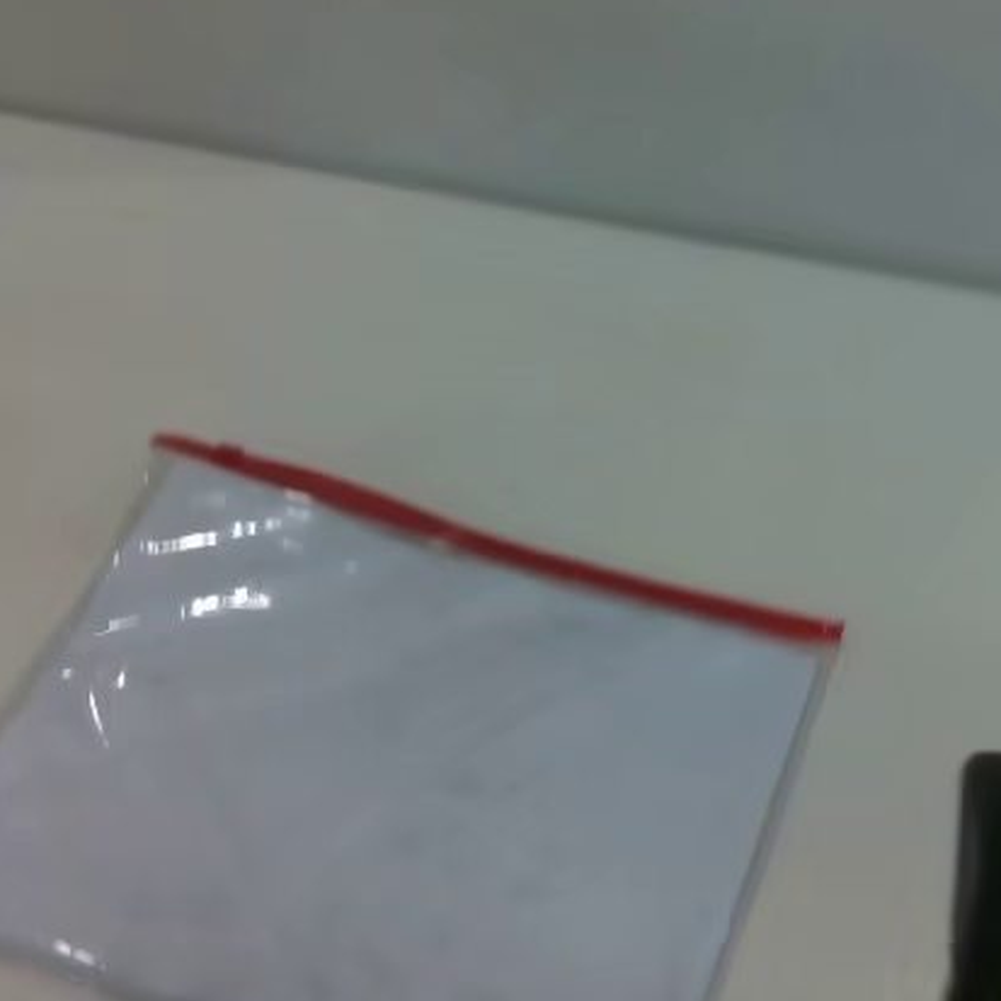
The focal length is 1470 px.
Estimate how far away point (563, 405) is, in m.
0.720
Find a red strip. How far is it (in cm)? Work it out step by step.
Pixel: (318, 485)
Edge pixels: (153, 442), (837, 640)
Span in the image = √((837 − 153)² + (640 − 442)²) = 712 px
Physical span ≈ 33.6 cm
Distance from the camera = focal length × physical span / span in the image = 1470 × 33.6 / 712 = 69.4 cm
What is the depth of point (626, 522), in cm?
67.1
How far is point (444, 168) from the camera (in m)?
0.839
